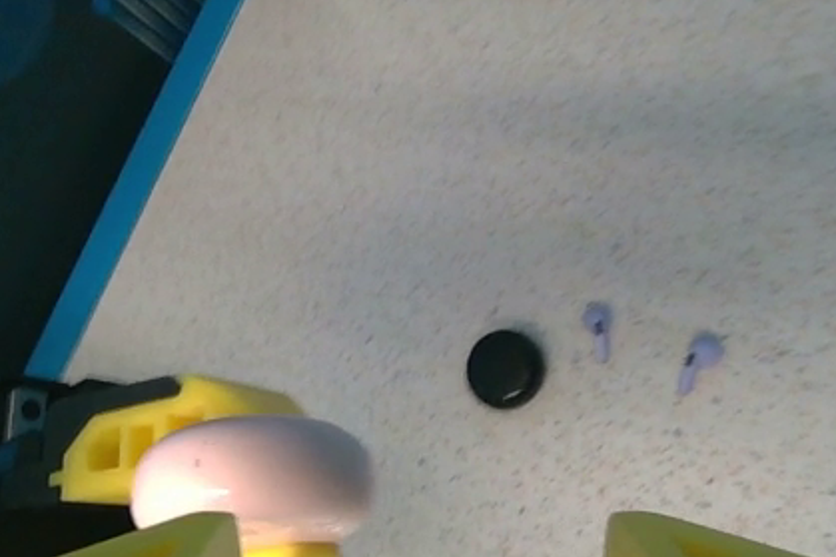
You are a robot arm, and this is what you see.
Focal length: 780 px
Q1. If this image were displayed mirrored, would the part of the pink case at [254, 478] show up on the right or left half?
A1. right

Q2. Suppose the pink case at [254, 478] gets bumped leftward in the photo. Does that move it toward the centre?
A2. no

